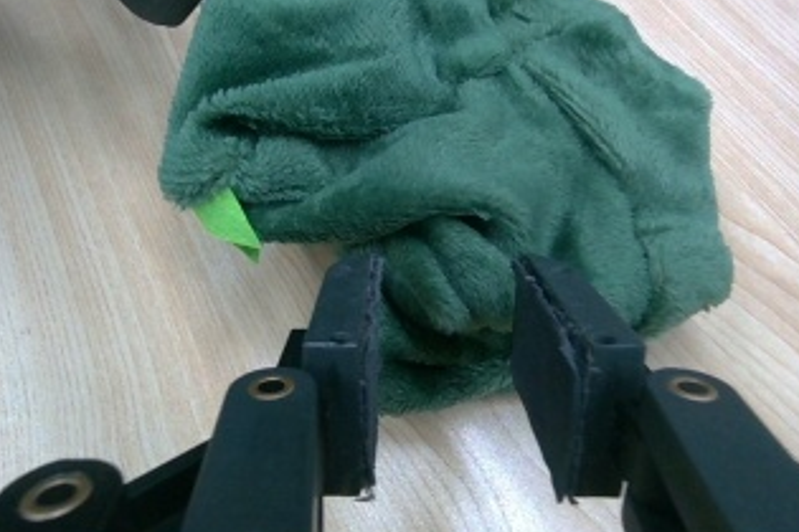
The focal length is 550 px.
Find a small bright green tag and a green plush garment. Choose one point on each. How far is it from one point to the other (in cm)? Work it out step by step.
Small bright green tag: at (224, 219), depth ~ 12.7 cm
Green plush garment: at (435, 115), depth ~ 13.2 cm
Difference in the image plane ~ 5.5 cm
Depth difference = 13.2 - 12.7 = 0.5 cm
Straight-line distance = sqrt(difference in the image plane**2 + depth difference**2) = sqrt(5.5**2 + 0.5**2) = 5.5 cm
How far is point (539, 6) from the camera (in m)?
0.16
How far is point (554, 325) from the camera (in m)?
0.08
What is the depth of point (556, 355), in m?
0.08
